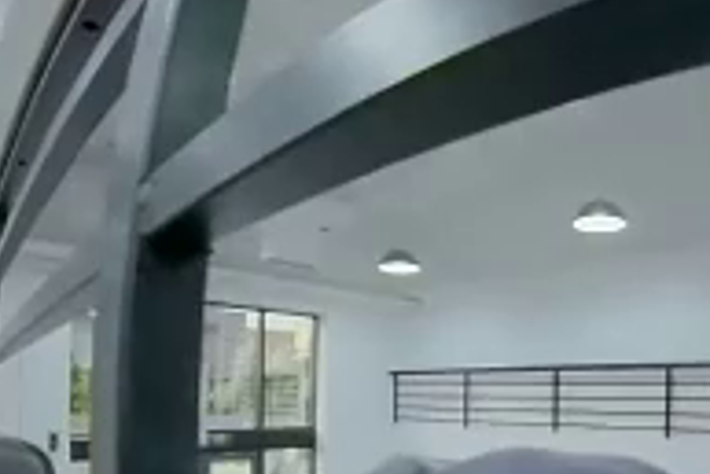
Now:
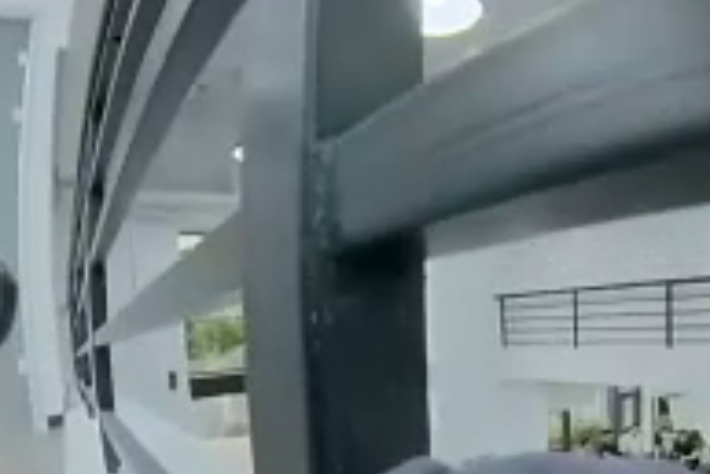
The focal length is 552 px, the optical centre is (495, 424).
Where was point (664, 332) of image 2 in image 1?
[550, 415]
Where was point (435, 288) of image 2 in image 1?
[329, 359]
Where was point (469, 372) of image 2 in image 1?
[360, 446]
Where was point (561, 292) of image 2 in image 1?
[453, 371]
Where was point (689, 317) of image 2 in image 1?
[575, 402]
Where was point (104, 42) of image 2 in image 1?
[12, 154]
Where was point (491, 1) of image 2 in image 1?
hidden
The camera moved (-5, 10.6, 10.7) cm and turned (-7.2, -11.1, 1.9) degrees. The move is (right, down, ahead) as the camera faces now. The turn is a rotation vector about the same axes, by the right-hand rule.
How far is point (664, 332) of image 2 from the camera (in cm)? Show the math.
Same point in image 1: (550, 415)
Lens distortion: small
Corrected for the turn = (550, 415) rotated by (7.2, 11.1, -1.9) degrees = (661, 339)
Parallax in y = 339 - 332 = 7 px, too small to triangulate
Depth by eye ≈ 698.3 cm
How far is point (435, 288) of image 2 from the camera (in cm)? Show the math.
Same point in image 1: (329, 359)
Lens distortion: small
Corrected for the turn = (329, 359) rotated by (7.2, 11.1, -1.9) degrees = (435, 295)
Parallax in y = 295 - 288 = 7 px, too small to triangulate
Depth by eye ≈ 834.5 cm
